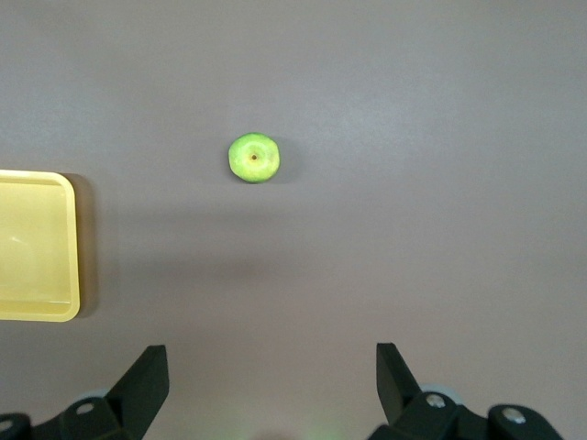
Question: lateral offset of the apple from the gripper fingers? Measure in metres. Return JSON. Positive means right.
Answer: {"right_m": -0.050}

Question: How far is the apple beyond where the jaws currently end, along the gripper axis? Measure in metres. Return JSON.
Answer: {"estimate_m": 0.395}

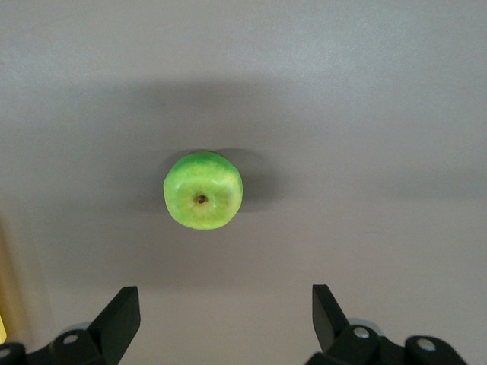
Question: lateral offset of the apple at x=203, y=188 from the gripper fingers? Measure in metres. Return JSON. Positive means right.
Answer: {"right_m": -0.028}

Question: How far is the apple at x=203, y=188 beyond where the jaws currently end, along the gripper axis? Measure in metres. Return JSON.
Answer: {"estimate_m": 0.124}

